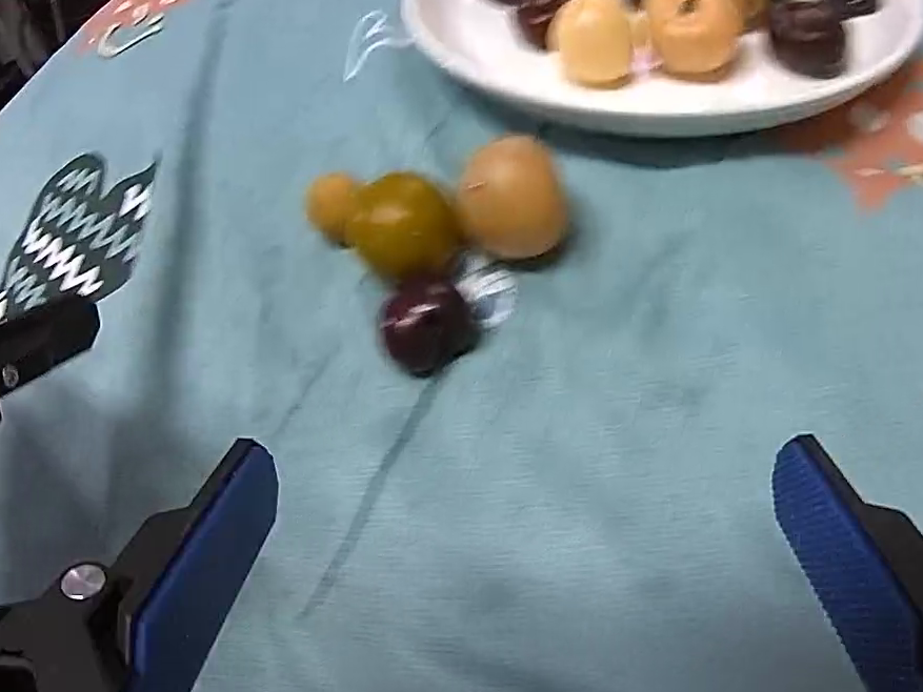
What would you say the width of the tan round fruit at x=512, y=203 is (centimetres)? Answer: Around 3.5 cm across.
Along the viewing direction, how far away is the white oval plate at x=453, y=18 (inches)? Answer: 12.1 in or so.
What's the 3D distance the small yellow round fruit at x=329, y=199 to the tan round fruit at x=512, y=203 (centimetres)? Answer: It comes to 7.8 cm.
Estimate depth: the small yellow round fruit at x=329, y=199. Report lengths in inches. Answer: Looks like 9.3 in.
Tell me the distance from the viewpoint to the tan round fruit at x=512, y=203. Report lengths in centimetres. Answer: Maybe 20.3 cm.
